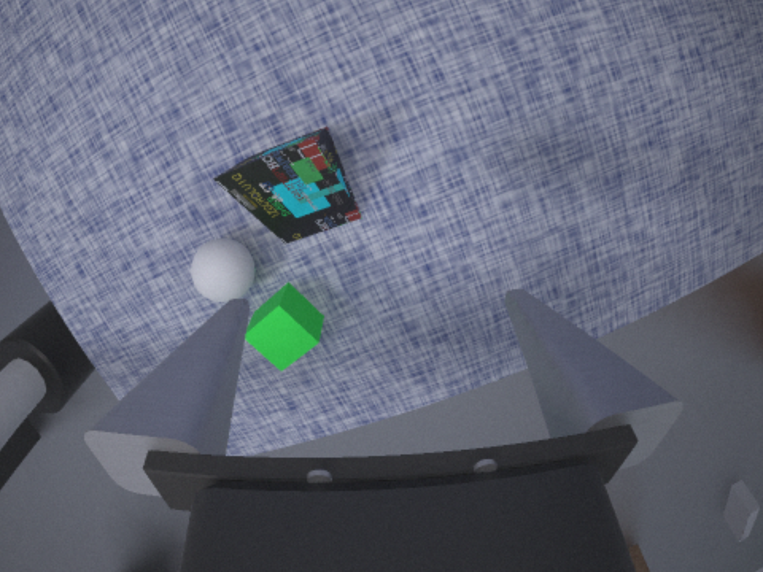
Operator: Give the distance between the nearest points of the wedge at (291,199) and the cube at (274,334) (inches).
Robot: 1.1
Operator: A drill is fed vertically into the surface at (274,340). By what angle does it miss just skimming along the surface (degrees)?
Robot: 90
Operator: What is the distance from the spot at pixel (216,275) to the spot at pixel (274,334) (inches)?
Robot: 2.1
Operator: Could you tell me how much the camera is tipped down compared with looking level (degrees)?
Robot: 65
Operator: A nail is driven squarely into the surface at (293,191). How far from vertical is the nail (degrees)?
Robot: 48
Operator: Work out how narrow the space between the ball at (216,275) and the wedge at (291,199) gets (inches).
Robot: 0.8
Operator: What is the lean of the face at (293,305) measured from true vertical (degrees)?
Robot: 1
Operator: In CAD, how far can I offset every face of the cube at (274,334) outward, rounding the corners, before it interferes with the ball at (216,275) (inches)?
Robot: 0.7
